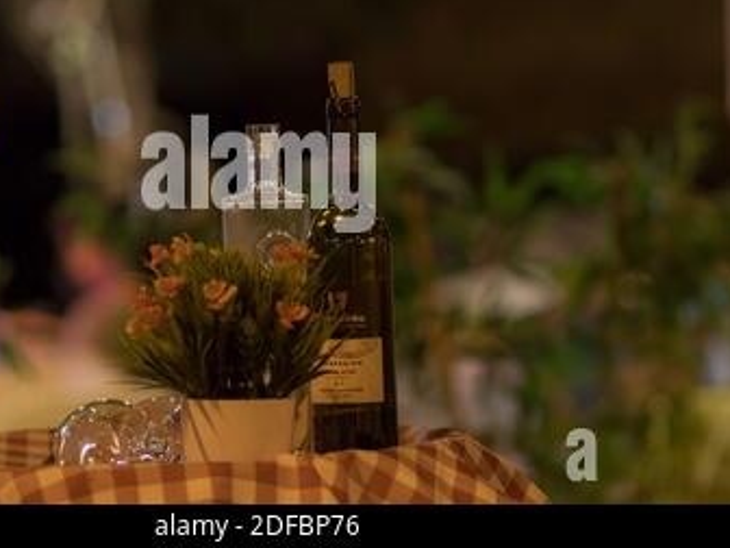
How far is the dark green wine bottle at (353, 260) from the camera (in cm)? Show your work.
Edge pixels: (350, 62), (348, 449)
Actual size ≈ 31.7 cm
Apparent size = √((350 − 348)² + (449 − 62)²) = 387 px
Focal length ≈ 2980 px
Depth = focal length × actual size / apparent size = 2980 × 31.7 / 387 = 244.1 cm
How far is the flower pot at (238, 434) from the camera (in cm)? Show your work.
Edge pixels: (182, 429), (295, 429)
Actual size ≈ 8.9 cm
Apparent size = 295 − 182 = 113 px
Depth = focal length × actual size / apparent size = 2980 × 8.9 / 113 = 234.7 cm
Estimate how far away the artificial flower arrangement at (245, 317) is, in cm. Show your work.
Edge pixels: (124, 321), (337, 321)
Actual size ≈ 16.8 cm
Apparent size = 337 − 124 = 213 px
Depth = focal length × actual size / apparent size = 2980 × 16.8 / 213 = 235.0 cm
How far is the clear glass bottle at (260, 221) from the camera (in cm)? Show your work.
Edge pixels: (258, 123), (257, 256)
Actual size ≈ 11.2 cm
Apparent size = √((258 − 257)² + (256 − 123)²) = 133 px
Depth = focal length × actual size / apparent size = 2980 × 11.2 / 133 = 250.9 cm
